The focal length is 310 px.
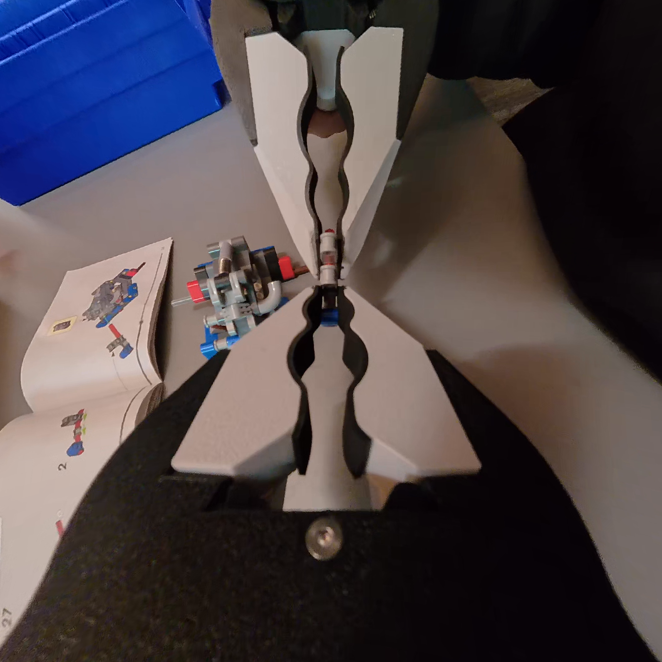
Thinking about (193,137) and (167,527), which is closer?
(167,527)

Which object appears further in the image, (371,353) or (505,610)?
(371,353)

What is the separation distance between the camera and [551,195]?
0.631ft

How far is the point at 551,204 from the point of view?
0.191 meters

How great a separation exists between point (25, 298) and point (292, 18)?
1.059 ft

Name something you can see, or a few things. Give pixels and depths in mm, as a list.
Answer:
- open manual (89, 347): 216 mm

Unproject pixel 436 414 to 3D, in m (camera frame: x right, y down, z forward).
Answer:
(0.026, 0.020, 0.077)

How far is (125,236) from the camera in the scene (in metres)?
0.283

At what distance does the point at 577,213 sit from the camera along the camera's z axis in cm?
17.6

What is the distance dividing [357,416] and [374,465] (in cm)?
1.1

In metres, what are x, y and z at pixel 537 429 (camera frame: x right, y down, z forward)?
(0.100, 0.047, 0.153)

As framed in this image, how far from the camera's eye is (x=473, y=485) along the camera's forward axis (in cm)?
6.2

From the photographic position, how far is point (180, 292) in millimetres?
241

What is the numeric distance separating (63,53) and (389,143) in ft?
1.024

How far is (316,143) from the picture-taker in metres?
0.274

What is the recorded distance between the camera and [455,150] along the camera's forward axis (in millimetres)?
234

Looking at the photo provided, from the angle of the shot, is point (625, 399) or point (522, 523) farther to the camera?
point (625, 399)

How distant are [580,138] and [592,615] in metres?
0.227
